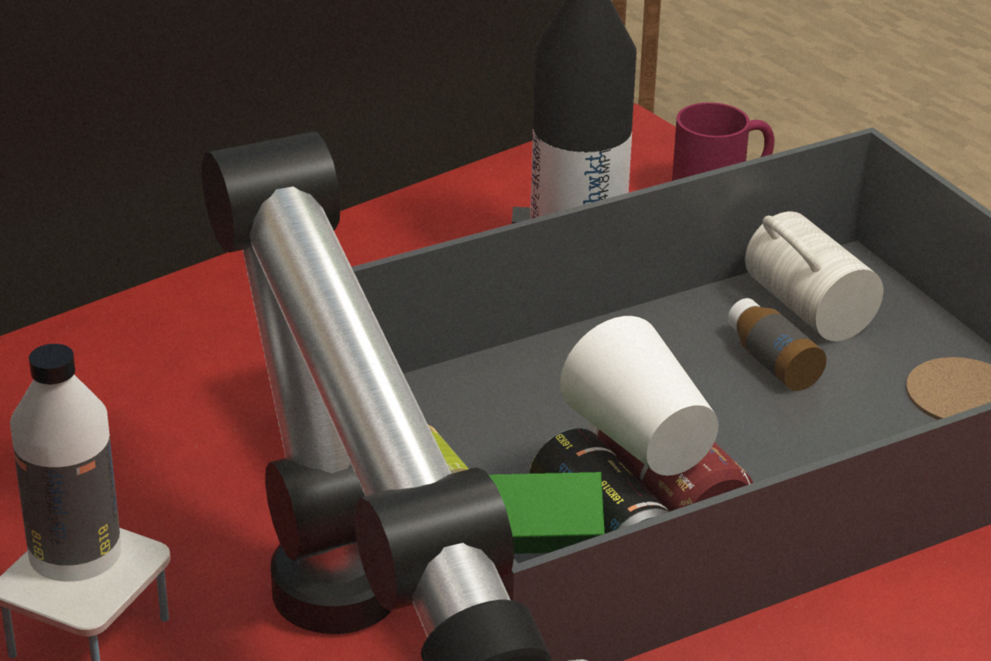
> Report the point-to-point distance between the mug @ (814, 275) and the bottle @ (777, 344). Tell me briefly.
approx 0.3 ft
> is the bottle @ (777, 344) closer than 8 ft to the camera
yes
> Find which of the point at (490, 210) and the cup @ (639, 395) lies farther from the camera. Answer in a sentence.
My answer is the point at (490, 210).
> how far the point at (841, 237) from the point at (972, 351)
Tell me briefly.
Best guess: 0.7 ft.
> From where the camera is, is the point at (848, 554) the more distant one compared to the point at (924, 349)?
no
